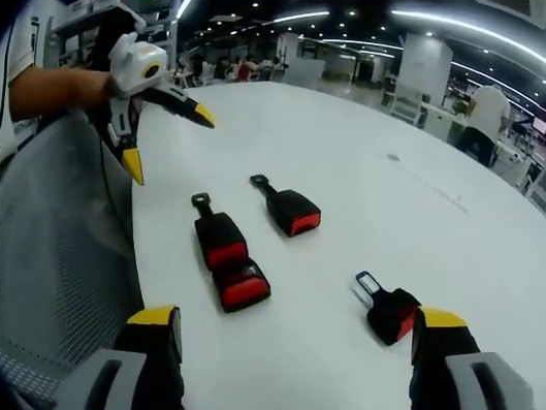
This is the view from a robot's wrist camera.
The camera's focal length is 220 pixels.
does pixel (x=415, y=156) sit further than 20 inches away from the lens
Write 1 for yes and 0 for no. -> 1
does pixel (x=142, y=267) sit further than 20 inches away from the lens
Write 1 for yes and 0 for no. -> 0
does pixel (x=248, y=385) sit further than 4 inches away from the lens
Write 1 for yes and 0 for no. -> 1
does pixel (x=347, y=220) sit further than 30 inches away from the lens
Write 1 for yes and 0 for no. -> 0
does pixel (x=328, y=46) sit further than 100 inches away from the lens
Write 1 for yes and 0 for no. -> 1
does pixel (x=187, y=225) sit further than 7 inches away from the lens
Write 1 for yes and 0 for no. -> 1
